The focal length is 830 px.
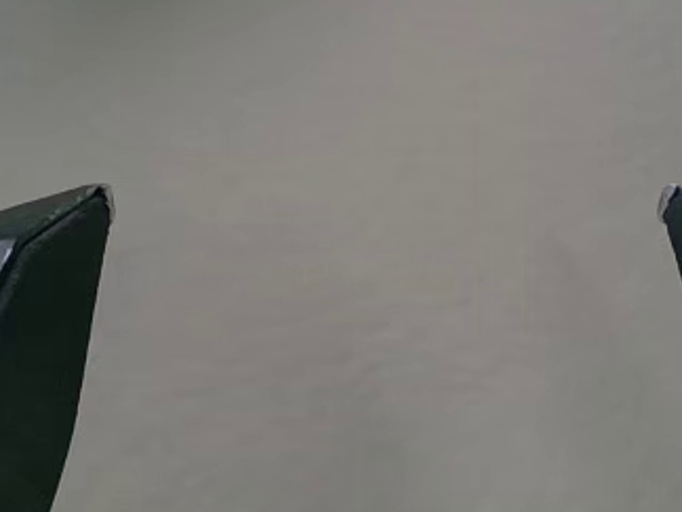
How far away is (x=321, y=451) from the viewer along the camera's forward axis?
0.409 feet

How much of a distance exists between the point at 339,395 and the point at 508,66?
0.079 meters

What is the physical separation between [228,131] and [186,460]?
0.062 m

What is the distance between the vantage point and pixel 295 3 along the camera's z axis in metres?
0.176

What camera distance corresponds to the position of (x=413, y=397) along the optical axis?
13.0 centimetres

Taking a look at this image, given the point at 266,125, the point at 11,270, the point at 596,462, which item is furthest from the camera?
the point at 266,125

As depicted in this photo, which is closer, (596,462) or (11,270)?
(11,270)

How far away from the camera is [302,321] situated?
0.135 metres

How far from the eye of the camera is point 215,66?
0.164 meters

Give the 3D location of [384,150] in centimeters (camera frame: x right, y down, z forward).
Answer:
(0.8, -2.0, 15.5)

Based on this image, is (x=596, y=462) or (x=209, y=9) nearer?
(x=596, y=462)

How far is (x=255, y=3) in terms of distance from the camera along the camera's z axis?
17.5 cm

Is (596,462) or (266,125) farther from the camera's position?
(266,125)

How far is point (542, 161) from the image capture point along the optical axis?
15.5 centimetres

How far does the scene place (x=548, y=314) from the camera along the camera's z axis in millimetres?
137

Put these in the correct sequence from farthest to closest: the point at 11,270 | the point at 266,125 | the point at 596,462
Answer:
the point at 266,125 → the point at 596,462 → the point at 11,270

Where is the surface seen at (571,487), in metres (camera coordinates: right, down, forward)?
(0.032, 0.032, 0.121)

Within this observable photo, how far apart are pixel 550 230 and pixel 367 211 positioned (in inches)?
1.26

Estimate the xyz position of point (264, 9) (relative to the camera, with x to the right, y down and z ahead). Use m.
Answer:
(-0.016, -0.053, 0.174)

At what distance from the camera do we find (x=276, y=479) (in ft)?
0.400

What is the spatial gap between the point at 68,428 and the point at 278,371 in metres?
0.045

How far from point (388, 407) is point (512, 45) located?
0.274 ft

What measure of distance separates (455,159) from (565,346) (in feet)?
0.134
